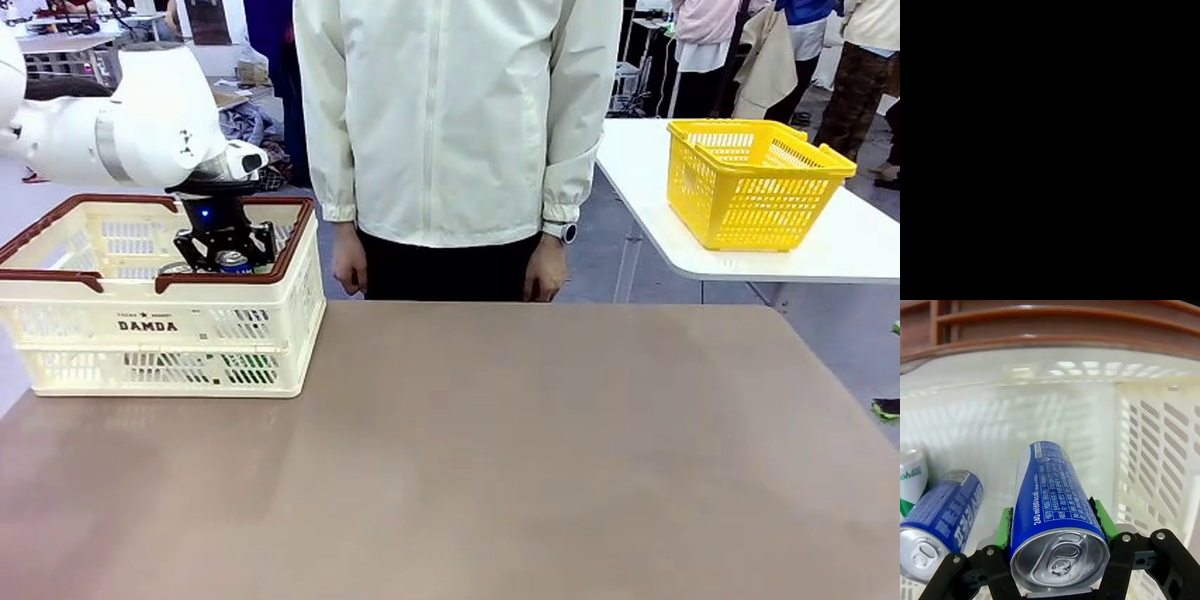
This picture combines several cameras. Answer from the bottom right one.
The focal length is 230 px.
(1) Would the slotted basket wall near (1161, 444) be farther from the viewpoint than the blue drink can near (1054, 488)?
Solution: yes
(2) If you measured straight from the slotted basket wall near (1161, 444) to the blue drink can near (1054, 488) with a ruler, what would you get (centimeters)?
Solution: 10.3
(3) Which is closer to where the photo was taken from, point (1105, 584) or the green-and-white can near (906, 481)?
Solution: point (1105, 584)
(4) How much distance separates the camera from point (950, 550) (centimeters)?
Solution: 12.3
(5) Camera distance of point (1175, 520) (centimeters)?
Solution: 15.1
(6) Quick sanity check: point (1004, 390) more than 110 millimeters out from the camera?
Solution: yes
